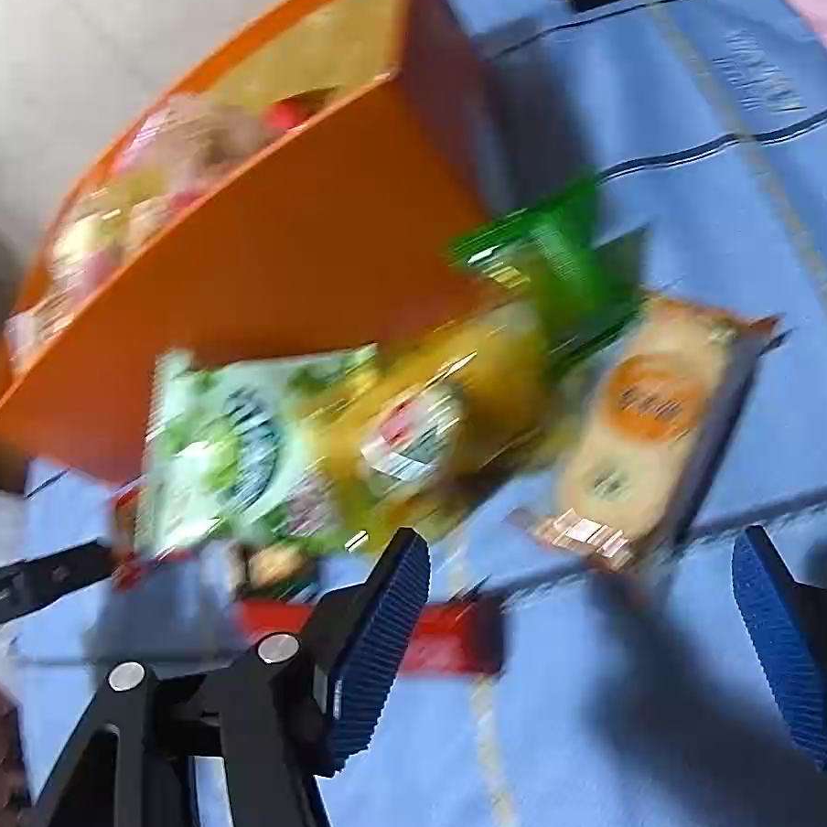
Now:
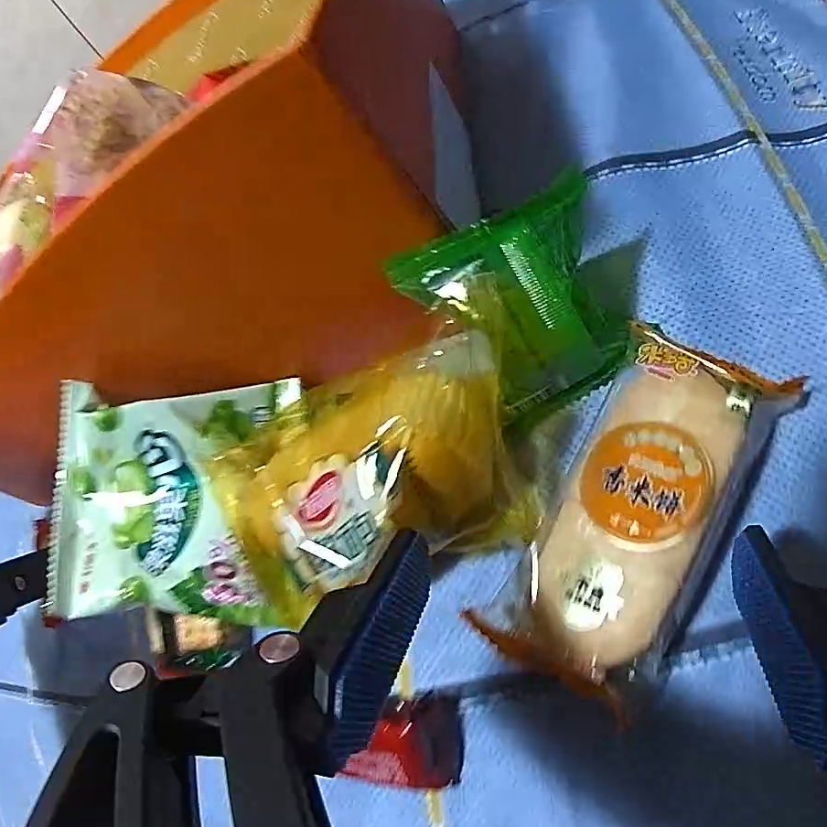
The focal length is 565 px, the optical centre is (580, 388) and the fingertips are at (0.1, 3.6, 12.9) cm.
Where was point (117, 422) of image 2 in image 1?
[210, 385]
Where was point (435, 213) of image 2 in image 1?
[481, 207]
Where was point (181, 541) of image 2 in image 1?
[265, 482]
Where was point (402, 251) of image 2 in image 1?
[454, 237]
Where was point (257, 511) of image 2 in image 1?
[336, 448]
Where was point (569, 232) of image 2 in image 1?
[590, 222]
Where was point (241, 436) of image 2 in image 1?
[319, 395]
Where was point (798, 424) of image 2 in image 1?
[777, 358]
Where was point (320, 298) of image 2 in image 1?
[390, 276]
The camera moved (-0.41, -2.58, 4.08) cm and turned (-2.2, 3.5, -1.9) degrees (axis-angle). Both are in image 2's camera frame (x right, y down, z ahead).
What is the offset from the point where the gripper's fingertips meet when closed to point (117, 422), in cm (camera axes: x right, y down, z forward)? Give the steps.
In image 1: (210, 385)
Lens distortion: too large to triangulate
Estimated depth ≈ 14.3 cm
Right of the camera ≈ -15.7 cm
Down from the camera ≈ 1.1 cm
From the fingertips = (right, down, depth) - fingertips = (-15.7, 1.1, 14.3) - (0.1, 3.6, 12.9) = (-15.8, -2.5, 1.4) cm
Between the fingers? no
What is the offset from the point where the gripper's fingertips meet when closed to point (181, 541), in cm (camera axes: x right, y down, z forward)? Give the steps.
In image 1: (265, 482)
Lens distortion: too large to triangulate
Estimated depth ≈ 14.8 cm
Right of the camera ≈ -13.2 cm
Down from the camera ≈ 5.1 cm
From the fingertips = (right, down, depth) - fingertips = (-13.2, 5.1, 14.8) - (0.1, 3.6, 12.9) = (-13.3, 1.5, 1.9) cm
Between the fingers? no
